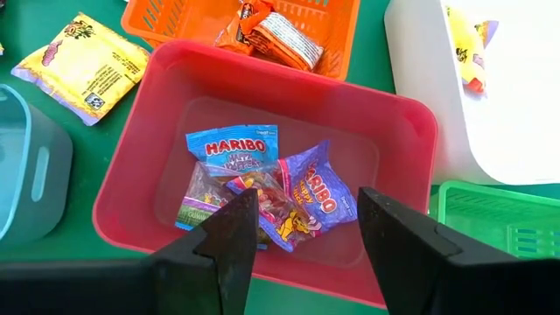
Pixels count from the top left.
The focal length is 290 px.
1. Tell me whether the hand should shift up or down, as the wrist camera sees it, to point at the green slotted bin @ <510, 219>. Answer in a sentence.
For pointing at the green slotted bin, the required shift in the wrist image is down.
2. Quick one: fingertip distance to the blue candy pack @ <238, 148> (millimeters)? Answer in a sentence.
From the fingertips, the distance to the blue candy pack @ <238, 148> comes to 116 mm.
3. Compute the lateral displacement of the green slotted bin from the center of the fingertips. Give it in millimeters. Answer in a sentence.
Measured sideways from the fingers, the position of the green slotted bin is 173 mm to the right.
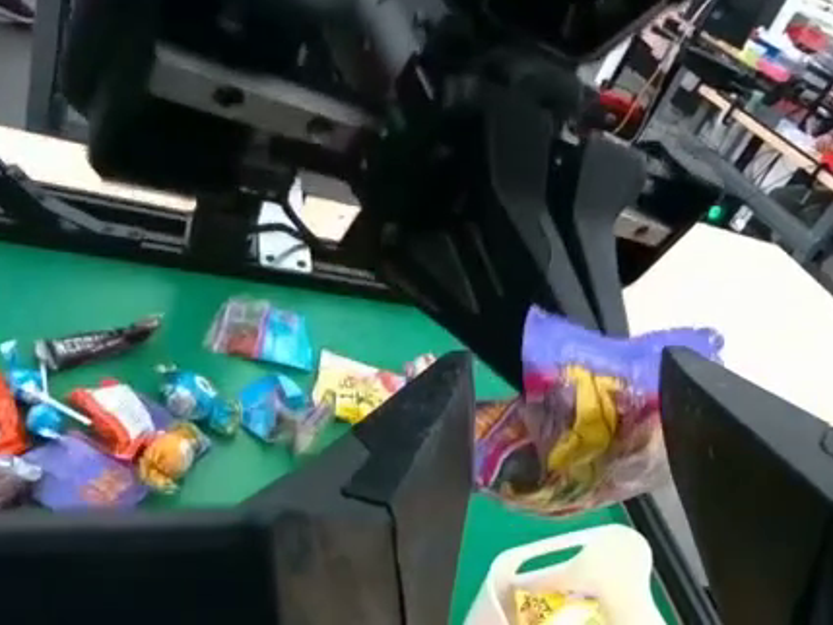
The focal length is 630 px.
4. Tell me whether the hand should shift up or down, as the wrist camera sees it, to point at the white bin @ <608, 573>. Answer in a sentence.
For pointing at the white bin, the required shift in the wrist image is down.
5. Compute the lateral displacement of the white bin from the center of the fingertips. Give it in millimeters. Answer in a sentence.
Measured sideways from the fingers, the position of the white bin is 61 mm to the right.
